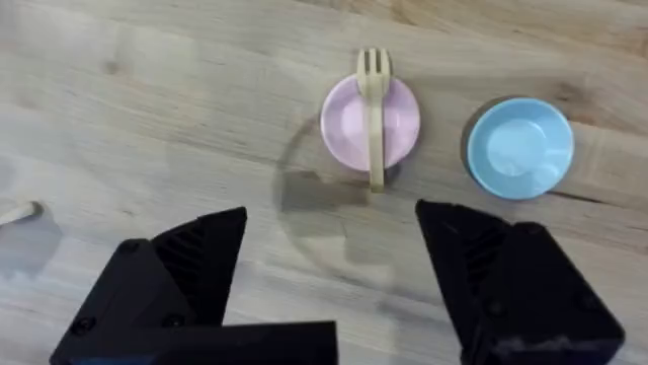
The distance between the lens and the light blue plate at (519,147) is 11.5 in.
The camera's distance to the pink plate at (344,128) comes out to 12.0 in.
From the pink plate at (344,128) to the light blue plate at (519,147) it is 5.5 in.
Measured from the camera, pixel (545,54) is 11.2 in away.
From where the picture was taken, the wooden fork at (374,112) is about 11.7 in away.
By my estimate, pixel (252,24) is 11.9 in from the camera.
